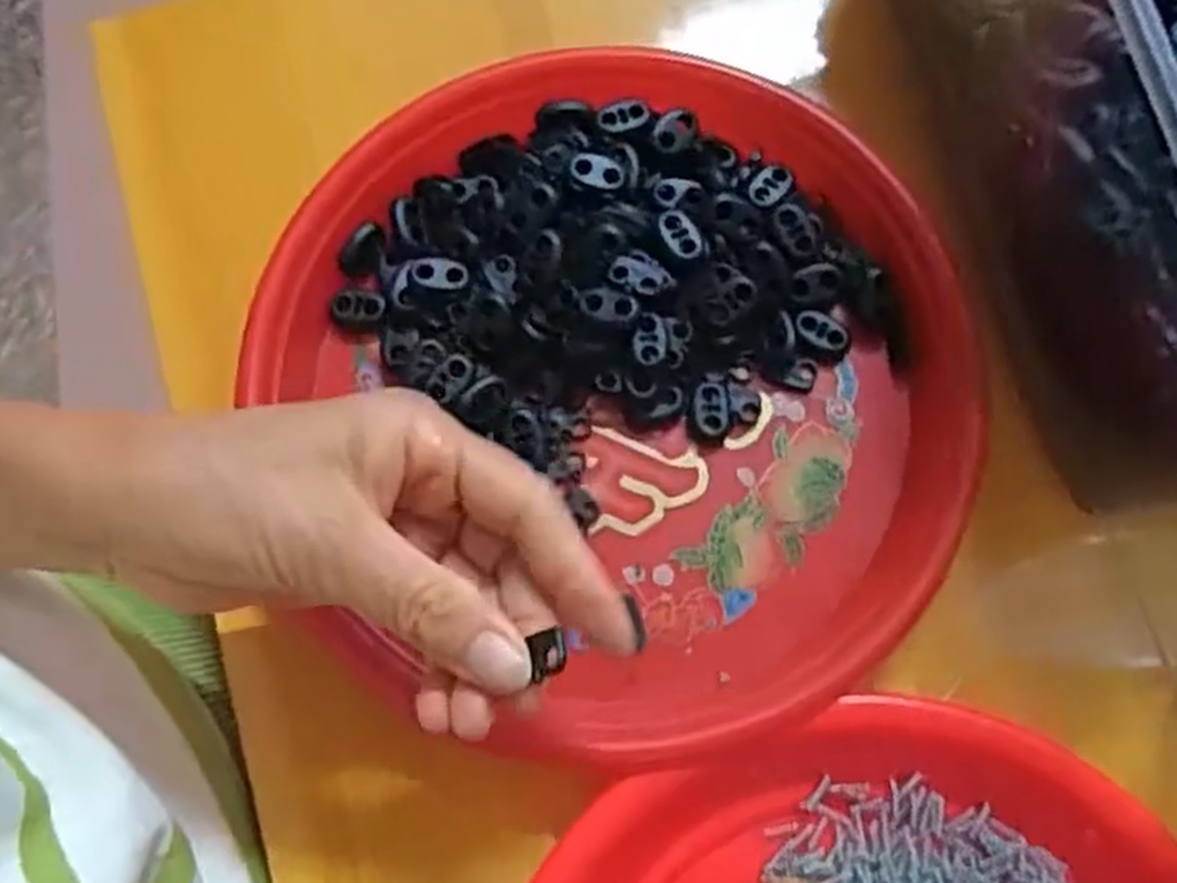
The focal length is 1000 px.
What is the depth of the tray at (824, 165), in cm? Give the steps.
Endpoints: (404, 107), (877, 669)
Real span ≈ 25.0 cm
Span in the image = √((877 - 404)² + (669 - 107)²) = 735 px
Depth = focal length × real span / span in the image = 1000 × 25.0 / 735 = 34.0 cm
